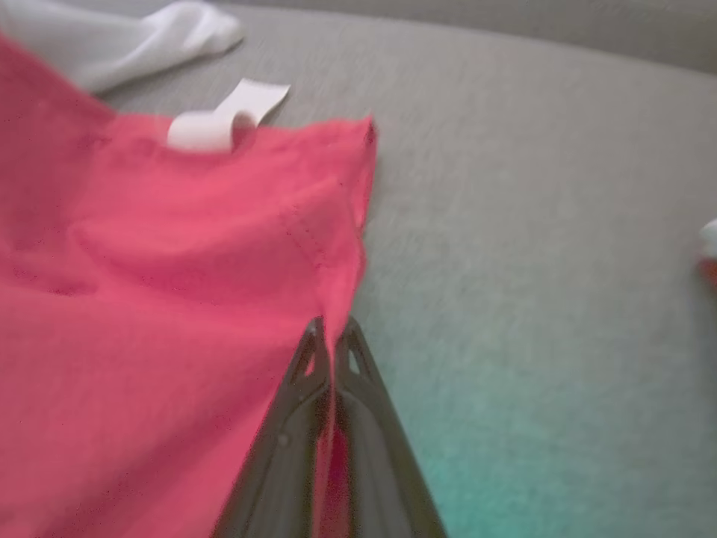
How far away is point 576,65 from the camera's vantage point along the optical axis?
0.19 metres

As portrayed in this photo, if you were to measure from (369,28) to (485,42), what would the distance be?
0.06 metres

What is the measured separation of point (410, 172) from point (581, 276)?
0.07 m

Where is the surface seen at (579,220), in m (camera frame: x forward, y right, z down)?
(0.140, 0.080, -0.017)

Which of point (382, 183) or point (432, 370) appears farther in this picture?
point (382, 183)

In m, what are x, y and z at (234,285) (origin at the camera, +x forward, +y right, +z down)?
(0.119, -0.041, 0.005)

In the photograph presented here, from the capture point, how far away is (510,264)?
5.10 inches

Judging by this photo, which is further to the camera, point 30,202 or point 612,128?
point 612,128

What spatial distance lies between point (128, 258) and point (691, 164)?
0.22 metres

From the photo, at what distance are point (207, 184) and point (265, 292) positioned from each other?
0.176ft

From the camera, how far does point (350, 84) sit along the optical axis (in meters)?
0.17

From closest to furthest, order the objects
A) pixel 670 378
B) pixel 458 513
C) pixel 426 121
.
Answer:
pixel 458 513 → pixel 670 378 → pixel 426 121

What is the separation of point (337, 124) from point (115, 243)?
0.308 ft

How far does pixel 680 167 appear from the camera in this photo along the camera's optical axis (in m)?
0.16

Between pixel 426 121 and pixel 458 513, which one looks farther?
pixel 426 121

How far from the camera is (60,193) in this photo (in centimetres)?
13.5

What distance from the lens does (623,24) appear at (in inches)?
12.23

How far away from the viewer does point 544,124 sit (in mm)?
166

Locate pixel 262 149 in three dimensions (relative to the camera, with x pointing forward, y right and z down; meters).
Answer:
(0.149, -0.039, -0.048)

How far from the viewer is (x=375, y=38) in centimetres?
19.7

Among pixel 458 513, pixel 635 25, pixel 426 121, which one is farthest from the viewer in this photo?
pixel 635 25

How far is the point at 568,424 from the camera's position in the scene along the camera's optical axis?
0.351 ft
